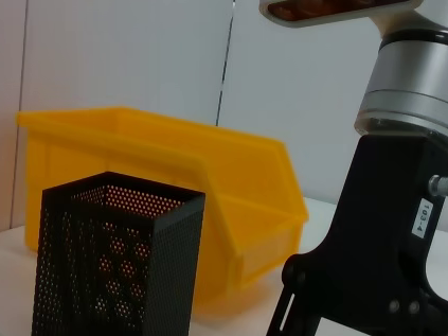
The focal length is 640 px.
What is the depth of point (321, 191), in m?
0.90
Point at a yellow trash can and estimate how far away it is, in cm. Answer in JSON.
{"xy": [176, 162], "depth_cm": 45.7}
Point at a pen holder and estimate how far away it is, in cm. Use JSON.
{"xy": [112, 283], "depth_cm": 34.6}
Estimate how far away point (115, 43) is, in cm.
70.2
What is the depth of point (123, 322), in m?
0.35
